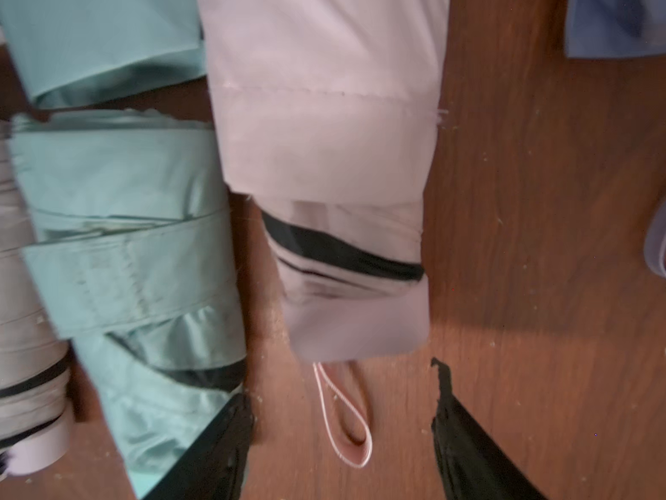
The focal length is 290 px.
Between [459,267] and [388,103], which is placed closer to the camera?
[388,103]

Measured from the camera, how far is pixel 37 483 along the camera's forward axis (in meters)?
0.192

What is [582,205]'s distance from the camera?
98mm

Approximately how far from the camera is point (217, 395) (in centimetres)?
11.8

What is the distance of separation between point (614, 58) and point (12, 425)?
0.267m

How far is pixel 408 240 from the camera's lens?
0.083 m

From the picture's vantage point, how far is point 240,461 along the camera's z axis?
0.085 metres

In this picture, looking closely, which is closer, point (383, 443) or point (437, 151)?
point (437, 151)

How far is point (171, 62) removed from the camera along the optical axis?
0.335 feet

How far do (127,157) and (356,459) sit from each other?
153 mm

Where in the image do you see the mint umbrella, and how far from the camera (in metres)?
(136,261), 0.096 metres

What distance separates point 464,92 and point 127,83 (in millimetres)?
119

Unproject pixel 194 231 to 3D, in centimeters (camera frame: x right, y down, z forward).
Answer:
(-4.7, -0.6, 10.1)

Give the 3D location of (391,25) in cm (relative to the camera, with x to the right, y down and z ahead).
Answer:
(1.4, -4.9, 6.6)

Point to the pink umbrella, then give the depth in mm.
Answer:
(348,261), 84 mm

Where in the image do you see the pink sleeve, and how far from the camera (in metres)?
[325,85], 0.069 metres

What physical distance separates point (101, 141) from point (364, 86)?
0.254 feet

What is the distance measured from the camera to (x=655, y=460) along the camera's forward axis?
0.402ft

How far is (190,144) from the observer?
3.70 inches

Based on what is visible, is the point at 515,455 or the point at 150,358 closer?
the point at 150,358
